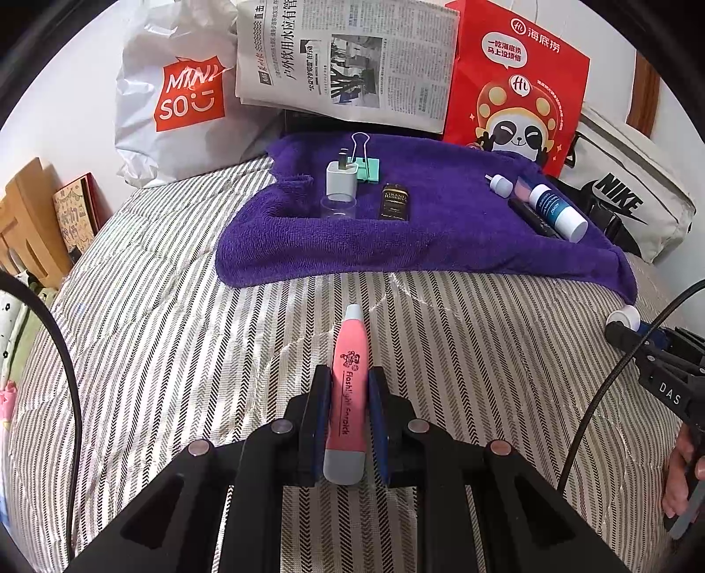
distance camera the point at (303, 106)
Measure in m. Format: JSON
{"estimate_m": 0.216}
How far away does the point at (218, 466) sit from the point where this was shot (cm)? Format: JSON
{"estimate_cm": 6.2}
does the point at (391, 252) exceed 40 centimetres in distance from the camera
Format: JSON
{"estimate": false}
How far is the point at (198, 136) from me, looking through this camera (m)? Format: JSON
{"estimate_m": 0.227}
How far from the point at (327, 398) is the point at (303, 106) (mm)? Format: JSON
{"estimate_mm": 265}
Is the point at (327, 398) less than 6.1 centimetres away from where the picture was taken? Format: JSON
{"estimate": false}
